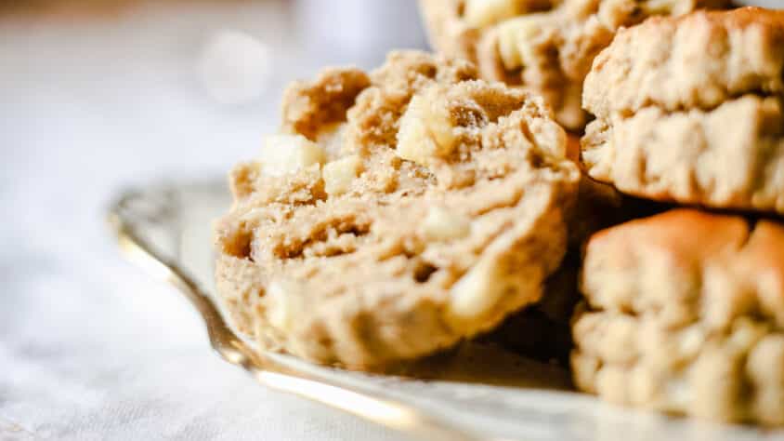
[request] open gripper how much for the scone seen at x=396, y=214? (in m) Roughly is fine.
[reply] 0.06 metres
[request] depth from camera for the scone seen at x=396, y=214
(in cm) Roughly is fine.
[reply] 21 centimetres
